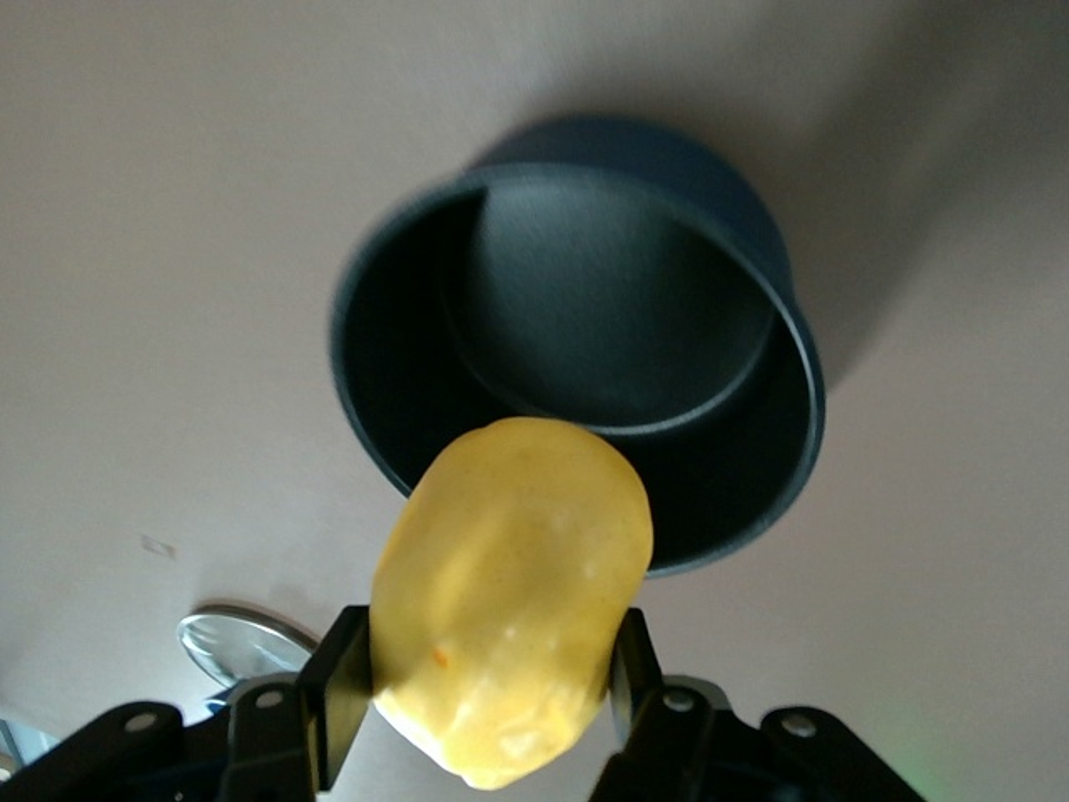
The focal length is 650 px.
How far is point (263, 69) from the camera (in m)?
0.27
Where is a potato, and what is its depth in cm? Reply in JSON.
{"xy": [510, 593], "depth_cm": 13.5}
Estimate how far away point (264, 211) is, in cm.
30.9
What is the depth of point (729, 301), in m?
0.26
